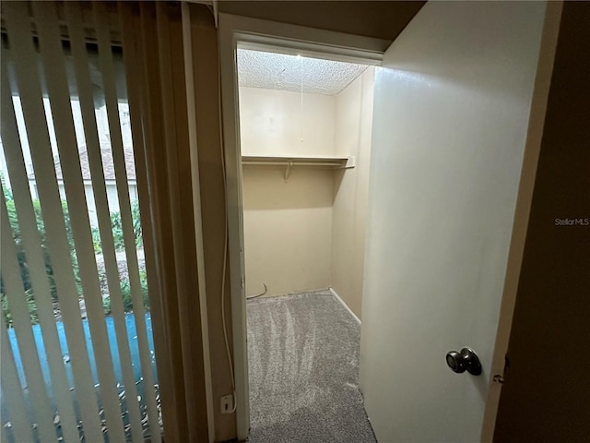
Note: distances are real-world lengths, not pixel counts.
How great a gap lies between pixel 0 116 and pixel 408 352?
5.60 feet

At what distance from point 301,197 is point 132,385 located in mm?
2082

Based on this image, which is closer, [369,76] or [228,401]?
[228,401]

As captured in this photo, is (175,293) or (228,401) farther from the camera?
(228,401)

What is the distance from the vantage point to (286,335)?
2.08 m

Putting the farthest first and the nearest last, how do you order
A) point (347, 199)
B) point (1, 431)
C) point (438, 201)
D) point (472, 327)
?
point (347, 199)
point (1, 431)
point (438, 201)
point (472, 327)

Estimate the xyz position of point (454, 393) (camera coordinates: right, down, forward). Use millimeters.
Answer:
(475, 514, 688)

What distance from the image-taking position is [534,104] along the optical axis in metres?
0.48

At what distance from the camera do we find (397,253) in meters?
0.98

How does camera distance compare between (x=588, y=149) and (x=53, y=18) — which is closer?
(x=588, y=149)

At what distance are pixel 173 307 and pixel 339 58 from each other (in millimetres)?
1367

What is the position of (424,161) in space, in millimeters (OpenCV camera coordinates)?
(456, -209, 811)

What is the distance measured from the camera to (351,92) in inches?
87.7

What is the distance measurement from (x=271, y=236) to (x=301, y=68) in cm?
166

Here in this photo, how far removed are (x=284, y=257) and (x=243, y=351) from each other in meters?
1.60

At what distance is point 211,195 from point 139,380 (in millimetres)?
920

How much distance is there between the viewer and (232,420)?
1229mm

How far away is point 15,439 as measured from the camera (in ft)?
3.00

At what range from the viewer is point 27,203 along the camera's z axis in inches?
33.3

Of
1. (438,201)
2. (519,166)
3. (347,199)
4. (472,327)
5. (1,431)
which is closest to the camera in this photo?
(519,166)

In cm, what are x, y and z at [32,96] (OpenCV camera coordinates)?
(-92, -44, 81)

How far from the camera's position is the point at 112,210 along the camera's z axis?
3.06 feet

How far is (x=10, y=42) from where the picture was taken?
774 millimetres
